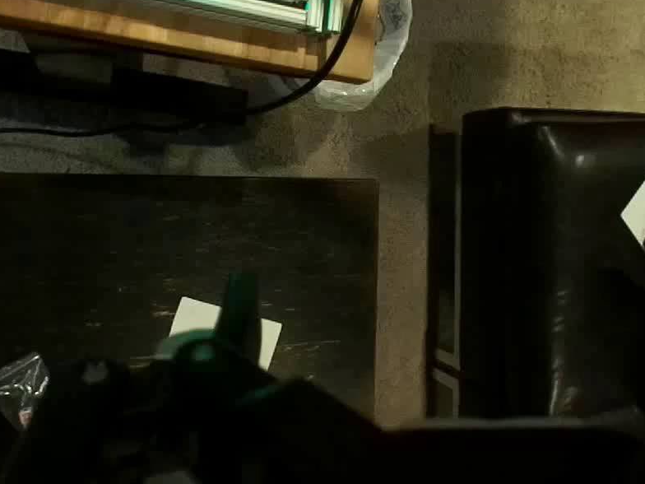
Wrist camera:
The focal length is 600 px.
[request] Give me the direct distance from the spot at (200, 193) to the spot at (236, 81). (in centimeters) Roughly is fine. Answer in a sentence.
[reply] The segment joining the spot at (200, 193) and the spot at (236, 81) has a length of 56 centimeters.
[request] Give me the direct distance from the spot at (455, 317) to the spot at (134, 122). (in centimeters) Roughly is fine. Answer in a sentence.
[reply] The segment joining the spot at (455, 317) and the spot at (134, 122) has a length of 86 centimeters.
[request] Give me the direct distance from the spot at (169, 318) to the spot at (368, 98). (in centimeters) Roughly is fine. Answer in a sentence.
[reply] The segment joining the spot at (169, 318) and the spot at (368, 98) has a length of 66 centimeters.
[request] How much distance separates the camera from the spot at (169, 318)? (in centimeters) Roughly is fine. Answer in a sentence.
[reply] The spot at (169, 318) appears at a camera distance of 90 centimeters.
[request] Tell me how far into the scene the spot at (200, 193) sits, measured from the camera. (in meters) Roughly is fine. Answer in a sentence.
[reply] In this image, the depth of the spot at (200, 193) is roughly 0.90 meters.
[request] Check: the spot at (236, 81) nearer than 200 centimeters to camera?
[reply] yes
